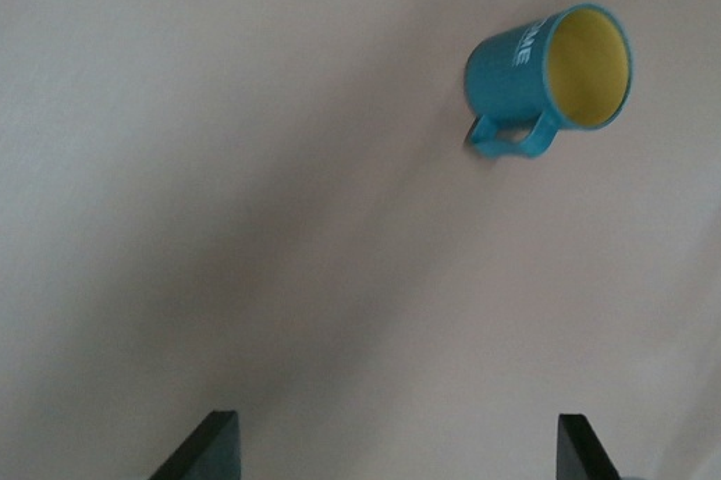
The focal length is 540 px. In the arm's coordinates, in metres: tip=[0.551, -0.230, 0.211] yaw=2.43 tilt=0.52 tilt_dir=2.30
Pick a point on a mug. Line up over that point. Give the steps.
Mug: at (518, 74)
Where the gripper would land: (254, 276)
Offset right in the image: about 0.163 m
Offset up in the image: about 0.125 m
Image right, in the arm's axes = (cos(yaw), sin(yaw)) = (cos(2.43), sin(2.43)) = (-0.757, 0.653)
Image up, in the arm's axes = (-sin(yaw), cos(yaw)) = (-0.653, -0.757)
Move = offset right * image right + offset up * image up = 0.163 * (-0.757, 0.653) + 0.125 * (-0.653, -0.757) = (-0.205, 0.012) m
New position = tip + move = (0.551, -0.230) + (-0.205, 0.012) = (0.346, -0.218) m
Length of the move = sqrt((-0.205)^2 + 0.012^2) = 0.205 m
Lined up before moving (within 0.02 m)? 0.205 >= 0.02, so no
